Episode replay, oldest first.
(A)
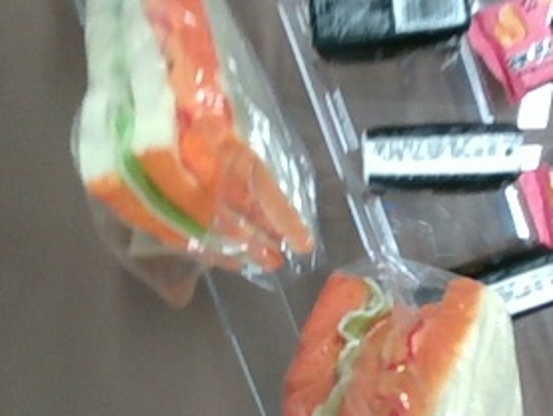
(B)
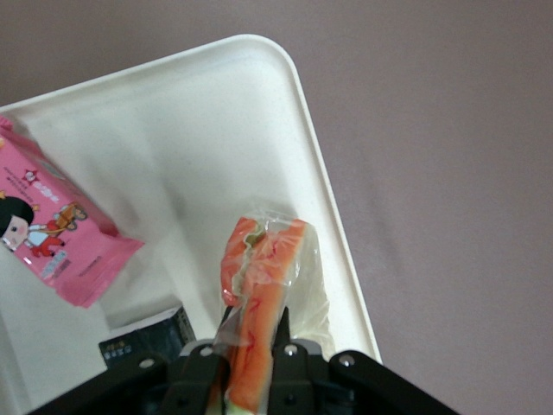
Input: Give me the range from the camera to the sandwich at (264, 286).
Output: 5.7 in.
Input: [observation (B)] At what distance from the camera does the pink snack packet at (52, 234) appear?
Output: 7.7 in.
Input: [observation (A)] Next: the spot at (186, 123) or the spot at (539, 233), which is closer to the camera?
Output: The spot at (186, 123).
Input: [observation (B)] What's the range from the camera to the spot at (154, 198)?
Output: 9.1 in.
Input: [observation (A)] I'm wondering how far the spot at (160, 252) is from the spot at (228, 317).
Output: 9.1 in.
